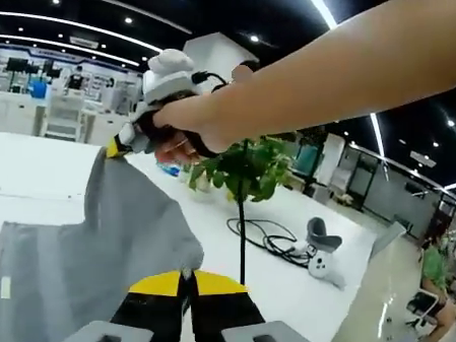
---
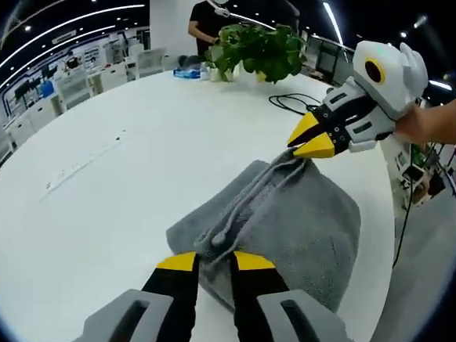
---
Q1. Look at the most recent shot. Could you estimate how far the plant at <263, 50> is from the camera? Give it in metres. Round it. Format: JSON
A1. {"value_m": 0.5}

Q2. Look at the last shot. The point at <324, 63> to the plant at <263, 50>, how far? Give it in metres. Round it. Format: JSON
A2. {"value_m": 6.3}

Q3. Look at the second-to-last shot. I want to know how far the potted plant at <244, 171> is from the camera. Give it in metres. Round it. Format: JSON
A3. {"value_m": 0.7}

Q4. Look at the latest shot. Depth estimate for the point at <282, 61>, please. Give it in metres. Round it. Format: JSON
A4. {"value_m": 0.5}

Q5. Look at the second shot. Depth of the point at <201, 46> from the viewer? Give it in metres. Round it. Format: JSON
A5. {"value_m": 1.1}

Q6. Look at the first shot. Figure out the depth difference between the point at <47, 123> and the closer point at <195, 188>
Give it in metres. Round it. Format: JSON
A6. {"value_m": 1.1}

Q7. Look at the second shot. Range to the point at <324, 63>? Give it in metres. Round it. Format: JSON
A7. {"value_m": 4.4}

